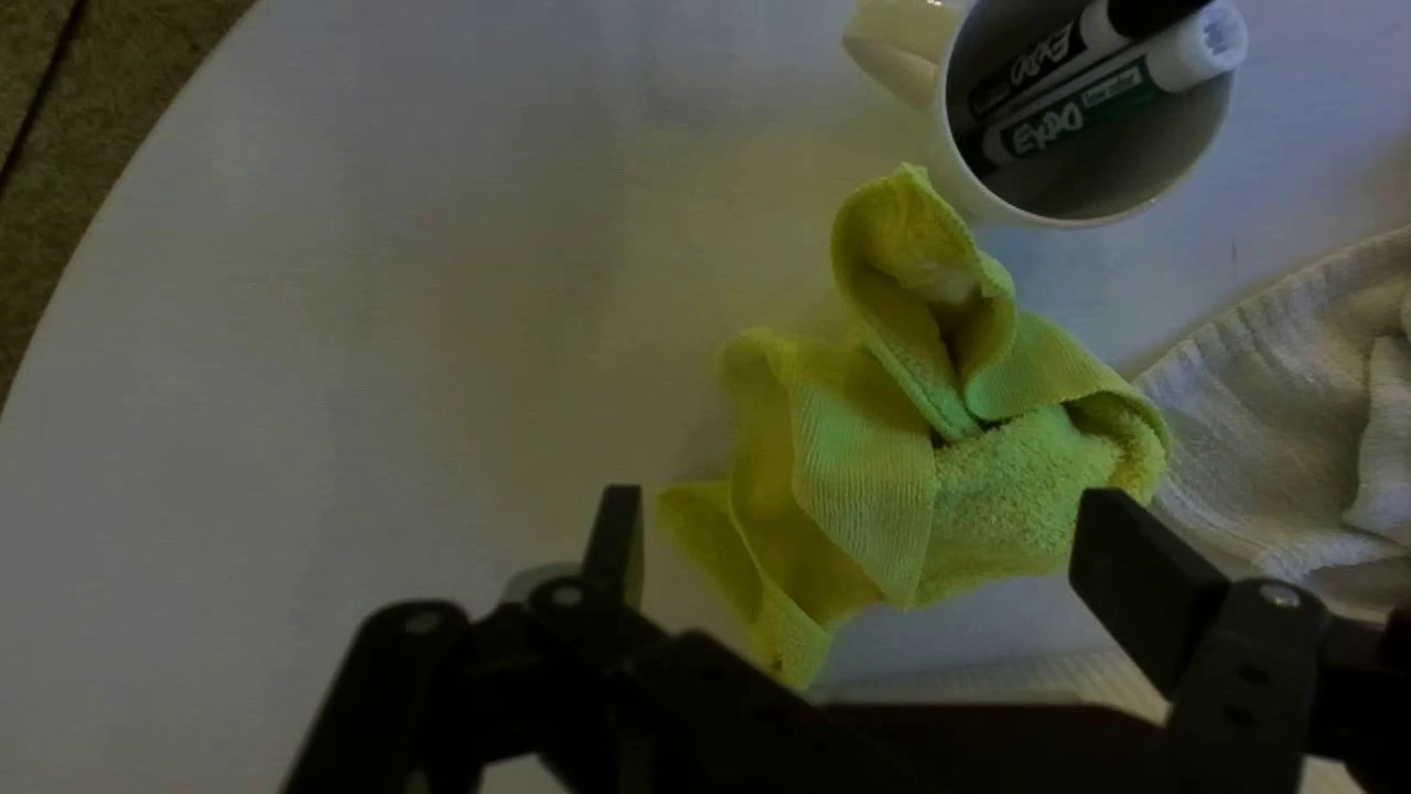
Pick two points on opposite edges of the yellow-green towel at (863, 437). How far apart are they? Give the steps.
True size ≈ 12.9 cm
Edges: (760, 331), (1000, 578)
Size in pixels = √((1000 - 760)² + (578 - 331)²) = 344 px
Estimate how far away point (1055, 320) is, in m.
0.344
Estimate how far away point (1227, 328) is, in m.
0.331
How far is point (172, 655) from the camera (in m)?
0.436
